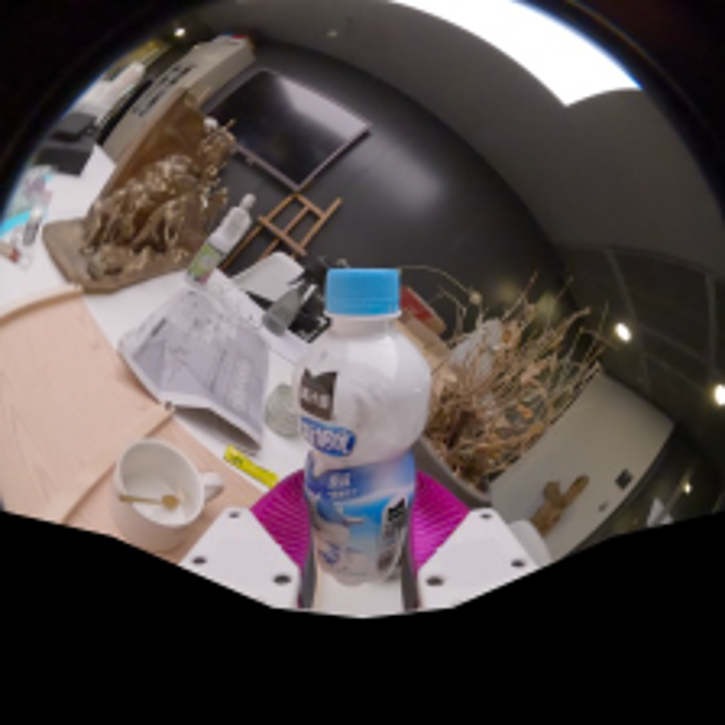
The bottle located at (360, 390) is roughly 4.3 cm across.
